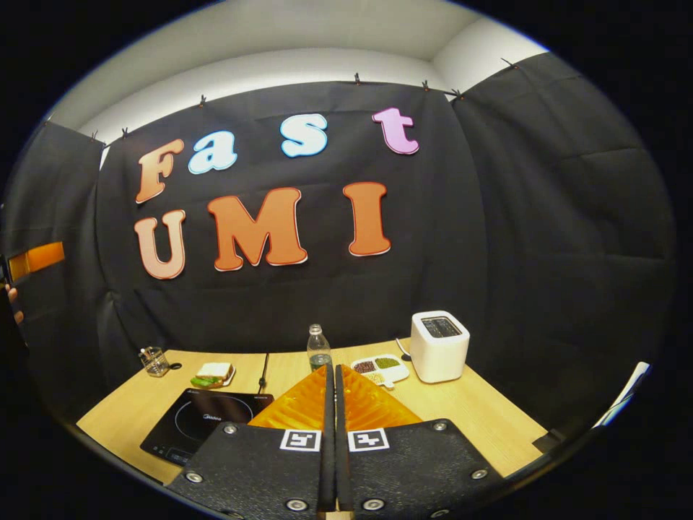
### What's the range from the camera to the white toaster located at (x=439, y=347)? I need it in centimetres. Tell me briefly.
46.9 centimeters, roughly.

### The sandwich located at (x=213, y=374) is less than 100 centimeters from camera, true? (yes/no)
Yes.

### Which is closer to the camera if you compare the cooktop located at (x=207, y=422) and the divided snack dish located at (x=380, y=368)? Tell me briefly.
the cooktop

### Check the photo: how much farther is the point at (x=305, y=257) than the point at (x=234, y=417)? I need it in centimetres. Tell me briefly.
Around 43.8 centimeters, I think.

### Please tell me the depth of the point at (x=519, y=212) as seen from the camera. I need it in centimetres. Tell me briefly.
The camera is 71.8 centimeters from the point at (x=519, y=212).

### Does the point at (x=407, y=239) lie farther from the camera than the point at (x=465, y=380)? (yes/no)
Yes.

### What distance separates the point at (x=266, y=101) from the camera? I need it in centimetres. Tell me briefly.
Its depth is about 72.8 centimeters.

